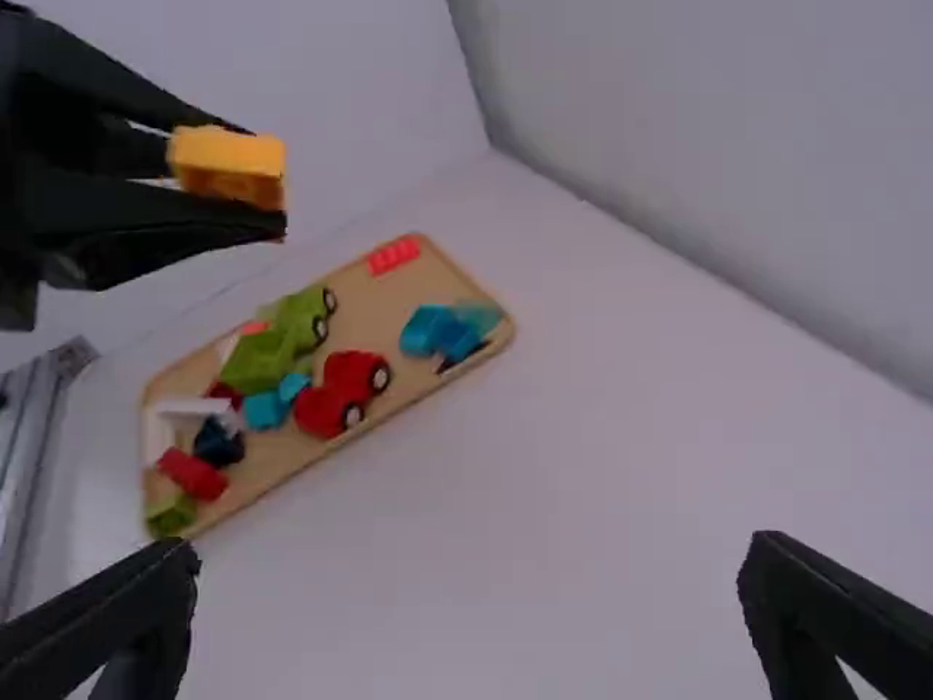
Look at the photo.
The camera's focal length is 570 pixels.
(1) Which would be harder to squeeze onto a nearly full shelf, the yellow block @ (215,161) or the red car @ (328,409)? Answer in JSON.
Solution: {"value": "the red car"}
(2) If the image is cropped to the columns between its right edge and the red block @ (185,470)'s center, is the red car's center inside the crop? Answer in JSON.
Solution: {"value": "yes"}
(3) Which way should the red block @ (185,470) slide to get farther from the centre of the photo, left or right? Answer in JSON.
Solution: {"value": "left"}
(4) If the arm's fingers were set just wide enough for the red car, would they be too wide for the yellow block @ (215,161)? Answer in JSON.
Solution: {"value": "yes"}
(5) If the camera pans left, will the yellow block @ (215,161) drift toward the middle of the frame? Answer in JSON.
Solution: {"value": "yes"}
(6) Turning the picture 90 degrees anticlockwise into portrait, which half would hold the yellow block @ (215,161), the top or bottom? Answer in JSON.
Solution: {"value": "bottom"}
